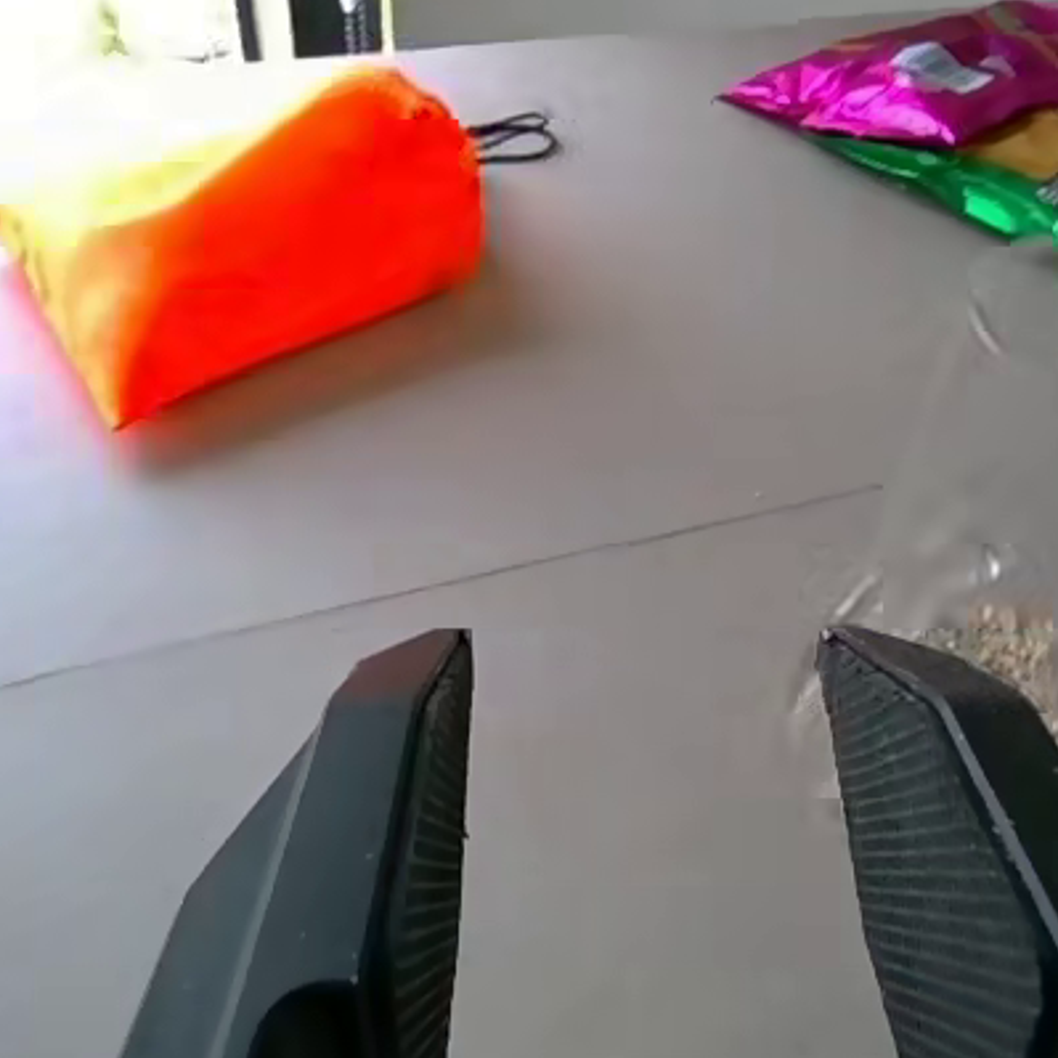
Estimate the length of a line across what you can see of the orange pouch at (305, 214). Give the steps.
True span: about 15.8 cm
Edges: (49, 318), (472, 148)
Span in pixels = sqrt((472 - 49)^2 + (318 - 148)^2) = 456 px
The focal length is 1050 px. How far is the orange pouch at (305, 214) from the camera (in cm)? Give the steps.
Distance from the camera = focal length * true span / span in pixels = 1050 * 15.8 / 456 = 36.4 cm
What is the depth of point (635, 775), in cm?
25.8
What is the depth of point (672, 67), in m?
0.576
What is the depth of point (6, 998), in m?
0.213
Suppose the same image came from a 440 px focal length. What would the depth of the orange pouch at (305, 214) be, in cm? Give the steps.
Distance from the camera = focal length * true span / span in pixels = 440 * 15.8 / 456 = 15.2 cm
